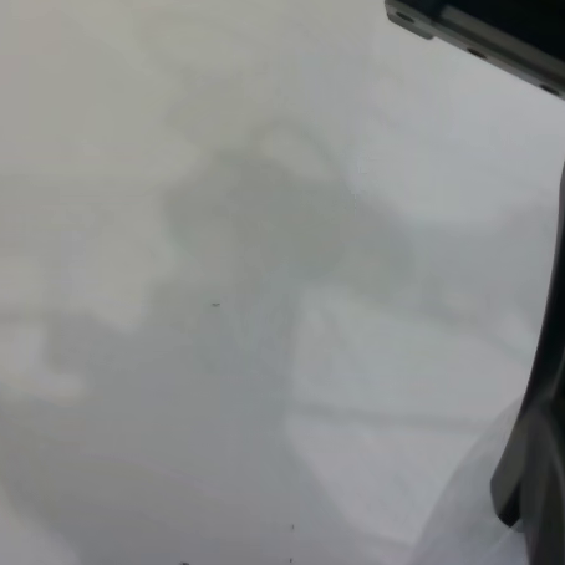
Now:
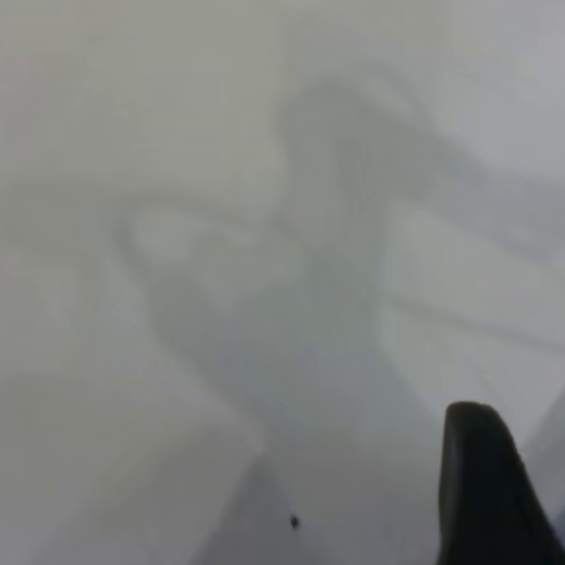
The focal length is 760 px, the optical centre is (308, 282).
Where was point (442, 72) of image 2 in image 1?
[372, 61]
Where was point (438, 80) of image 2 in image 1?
[368, 69]
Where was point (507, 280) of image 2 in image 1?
[437, 281]
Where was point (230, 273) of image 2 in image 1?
[125, 276]
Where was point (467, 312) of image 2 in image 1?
[393, 316]
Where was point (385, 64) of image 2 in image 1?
[310, 51]
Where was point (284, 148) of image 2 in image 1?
[193, 140]
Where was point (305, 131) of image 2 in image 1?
[218, 121]
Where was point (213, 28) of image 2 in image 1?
[116, 8]
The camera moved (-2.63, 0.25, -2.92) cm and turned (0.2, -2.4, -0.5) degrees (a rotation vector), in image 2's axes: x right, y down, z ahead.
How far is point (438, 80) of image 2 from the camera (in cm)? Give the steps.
In image 1: (368, 69)
Lens distortion: small
Corrected for the turn = (368, 69) rotated by (-0.2, 2.4, 0.5) degrees = (402, 72)
Parallax in x = 402 − 438 = -36 px
Pixels from centre = 402 − 308 = 94 px
Depth = (focal length × move right − pixels from centre × move ahead) ÷ parallax = (760 × (-2.63) − 94 × (-2.92)) ÷ (-36) = (-1998.8 − (-274.48)) ÷ (-36) = -1724.32 ÷ (-36) = 47.9 cm
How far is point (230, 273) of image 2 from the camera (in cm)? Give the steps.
In image 1: (125, 276)
Lens distortion: small
Corrected for the turn = (125, 276) rotated by (-0.2, 2.4, 0.5) degrees = (158, 277)
Parallax in x = 158 − 230 = -72 px
Pixels from centre = 158 − 308 = -150 px
Depth = (focal length × move right − pixels from centre × move ahead) ÷ parallax = (760 × (-2.63) − (-150) × (-2.92)) ÷ (-72) = (-1998.8 − 438) ÷ (-72) = -2436.8 ÷ (-72) = 33.8 cm
